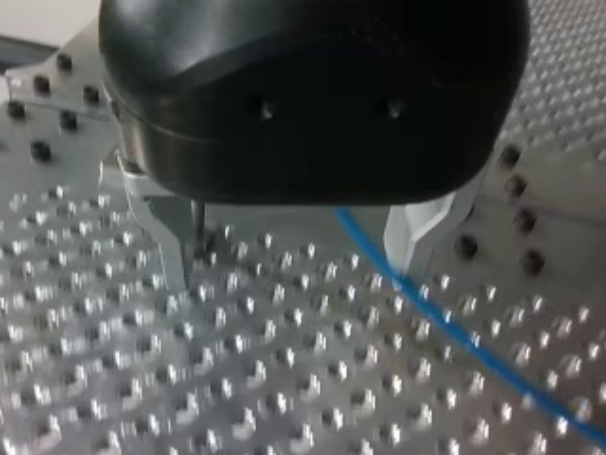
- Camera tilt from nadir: 49°
